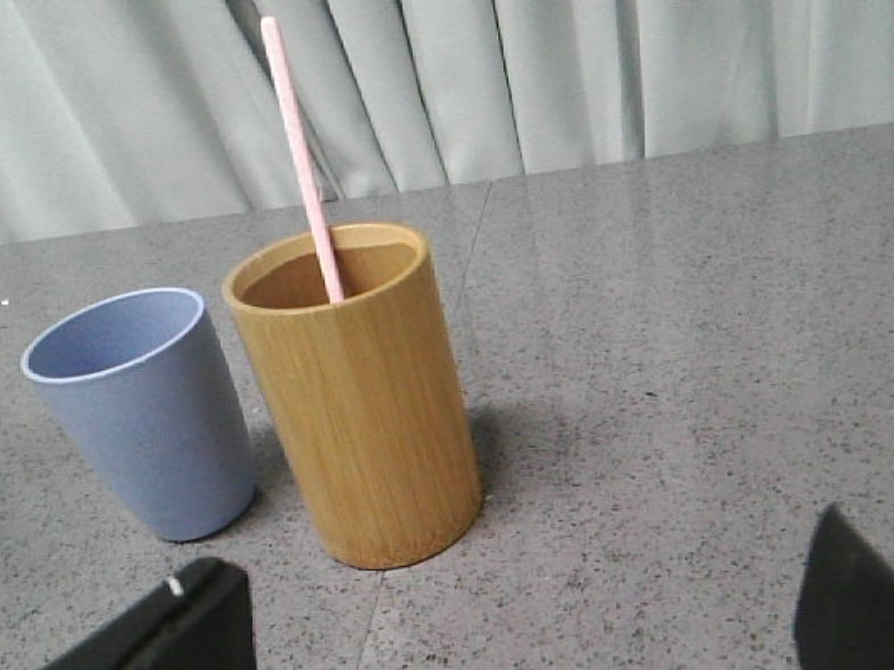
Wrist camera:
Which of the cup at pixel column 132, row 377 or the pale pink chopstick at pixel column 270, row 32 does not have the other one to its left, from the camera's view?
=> the cup
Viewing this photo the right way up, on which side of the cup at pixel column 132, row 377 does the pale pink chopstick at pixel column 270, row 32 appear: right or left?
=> right
